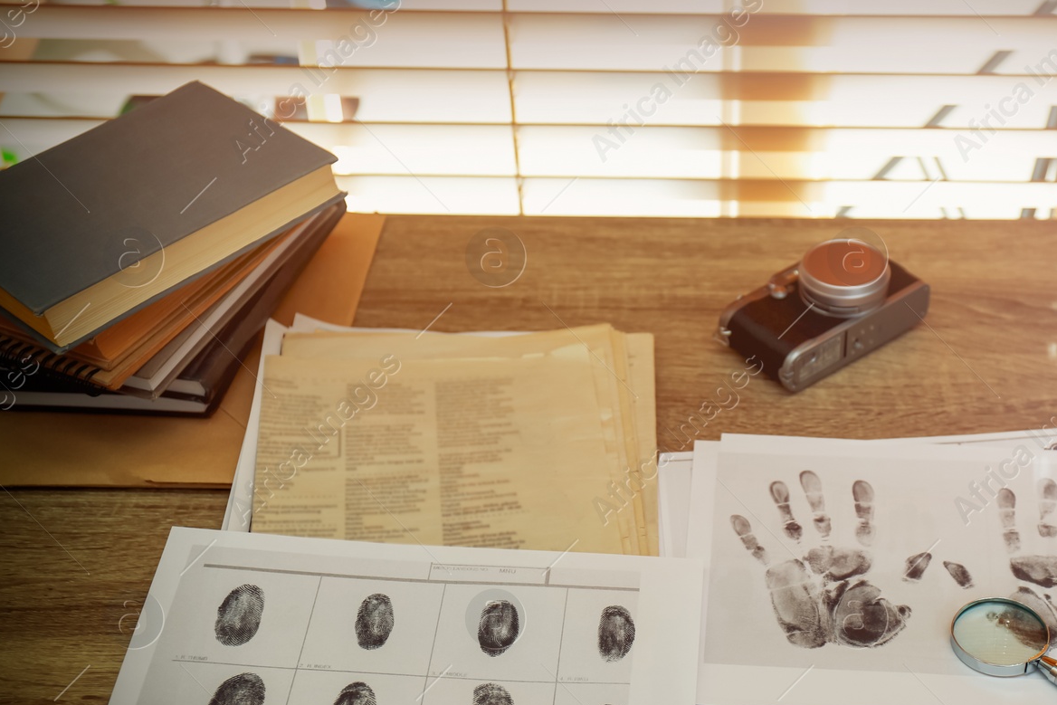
Q1. how long is the vintage camera at (825,310)
Use millimetres.
A1. 126

Q2. The vintage camera at (825,310) is how far from the camera, in millimetres?
A2. 834

Q3. Report the depth value at the magnifying glass at (1024,653). Use millimetres.
A3. 683

